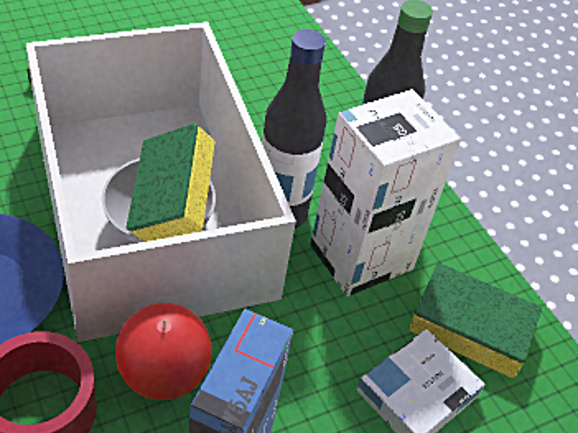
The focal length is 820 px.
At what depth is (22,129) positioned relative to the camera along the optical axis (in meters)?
0.933

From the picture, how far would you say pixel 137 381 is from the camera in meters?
0.693

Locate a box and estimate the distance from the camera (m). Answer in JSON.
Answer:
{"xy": [234, 419], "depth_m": 0.540}

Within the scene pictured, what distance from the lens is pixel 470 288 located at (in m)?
0.817

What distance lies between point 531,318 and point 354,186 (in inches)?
8.54

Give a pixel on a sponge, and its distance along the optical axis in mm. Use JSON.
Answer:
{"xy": [172, 185], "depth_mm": 763}

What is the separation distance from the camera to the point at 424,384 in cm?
75.2

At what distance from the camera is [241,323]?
1.929ft

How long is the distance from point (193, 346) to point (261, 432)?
10.2 centimetres

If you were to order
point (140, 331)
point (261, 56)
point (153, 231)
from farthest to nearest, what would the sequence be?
point (261, 56), point (153, 231), point (140, 331)

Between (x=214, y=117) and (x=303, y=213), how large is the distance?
155 millimetres

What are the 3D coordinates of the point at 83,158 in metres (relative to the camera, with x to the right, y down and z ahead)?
(-0.231, -0.064, 0.910)

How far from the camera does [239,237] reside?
0.724m

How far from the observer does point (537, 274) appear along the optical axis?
205.5cm

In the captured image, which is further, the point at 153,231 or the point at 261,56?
the point at 261,56

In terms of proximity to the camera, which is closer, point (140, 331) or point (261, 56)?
point (140, 331)

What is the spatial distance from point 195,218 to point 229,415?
0.830 feet

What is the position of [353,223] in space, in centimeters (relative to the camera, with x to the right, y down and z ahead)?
(6.0, 0.6, 77.2)

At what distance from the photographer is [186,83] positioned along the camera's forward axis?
95.7cm
